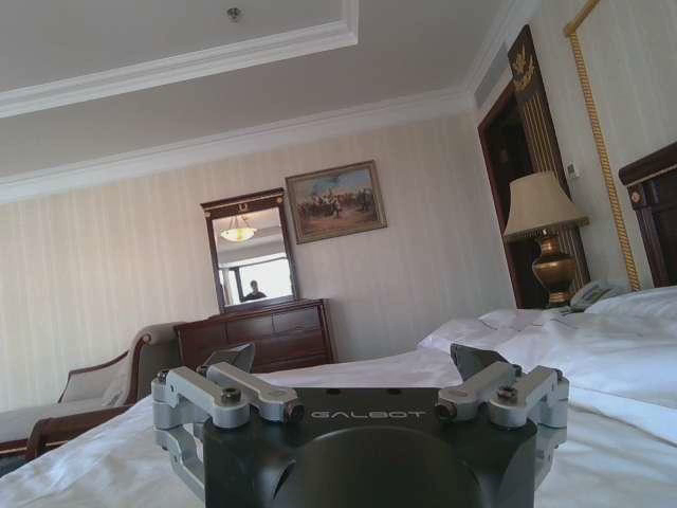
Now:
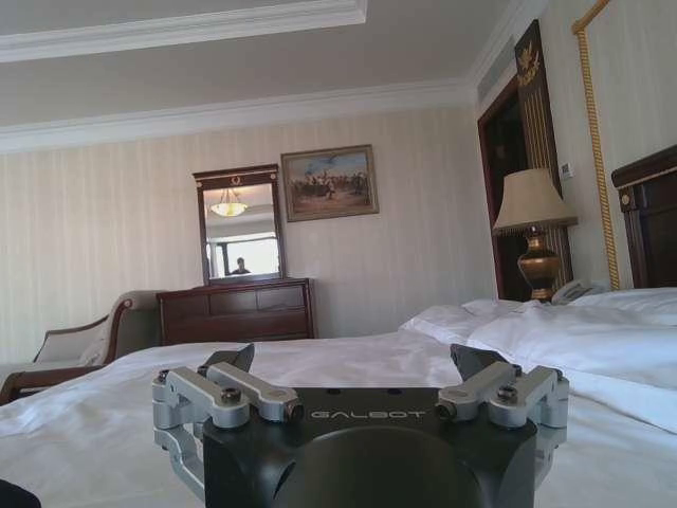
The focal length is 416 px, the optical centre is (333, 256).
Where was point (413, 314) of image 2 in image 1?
[430, 331]
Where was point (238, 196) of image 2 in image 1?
[247, 220]
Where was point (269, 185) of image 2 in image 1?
[276, 209]
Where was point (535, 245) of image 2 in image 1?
[548, 248]
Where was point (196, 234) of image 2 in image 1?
[208, 262]
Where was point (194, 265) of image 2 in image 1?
[208, 294]
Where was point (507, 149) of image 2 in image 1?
[510, 154]
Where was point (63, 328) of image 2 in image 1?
[85, 367]
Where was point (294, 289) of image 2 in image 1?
[309, 310]
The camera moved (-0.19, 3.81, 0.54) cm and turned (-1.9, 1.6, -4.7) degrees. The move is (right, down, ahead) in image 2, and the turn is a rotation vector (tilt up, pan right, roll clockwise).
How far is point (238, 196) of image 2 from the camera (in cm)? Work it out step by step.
Same point in image 1: (247, 220)
Lens distortion: small
With the camera's turn undone = (247, 220) rotated by (1.9, -1.6, 4.7) degrees = (238, 198)
Disparity in y = 198 − 196 = 2 px, too small to triangulate
Estimated depth ≈ 355.4 cm
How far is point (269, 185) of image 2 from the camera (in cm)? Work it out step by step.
Same point in image 1: (276, 209)
Lens distortion: small
With the camera's turn undone = (276, 209) rotated by (1.9, -1.6, 4.7) degrees = (268, 190)
Disparity in y = 190 − 185 = 5 px, too small to triangulate
Estimated depth ≈ 355.7 cm
